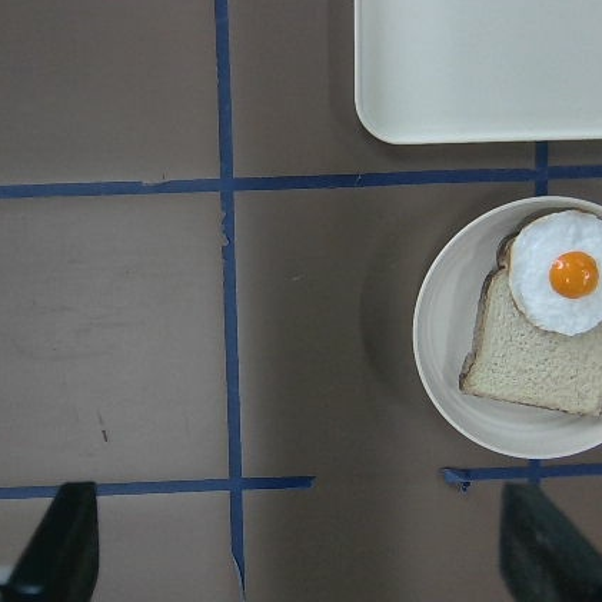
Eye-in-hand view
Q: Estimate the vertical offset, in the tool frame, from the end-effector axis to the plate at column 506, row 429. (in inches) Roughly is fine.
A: Down by 4 inches
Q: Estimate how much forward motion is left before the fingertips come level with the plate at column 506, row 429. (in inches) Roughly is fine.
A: About 14 inches
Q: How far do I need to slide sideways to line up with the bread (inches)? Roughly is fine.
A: Right by 8 inches
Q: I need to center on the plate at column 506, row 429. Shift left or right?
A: Right
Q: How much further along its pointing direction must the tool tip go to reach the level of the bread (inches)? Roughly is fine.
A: About 13 inches
